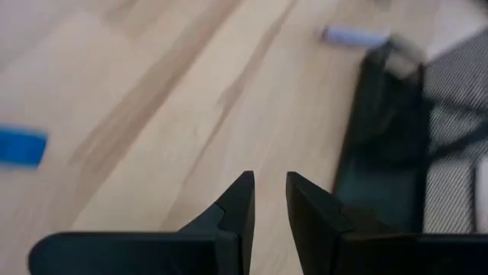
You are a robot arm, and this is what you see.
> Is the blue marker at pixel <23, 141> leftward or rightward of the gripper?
left
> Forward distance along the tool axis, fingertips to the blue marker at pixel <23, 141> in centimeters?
around 5.4 cm
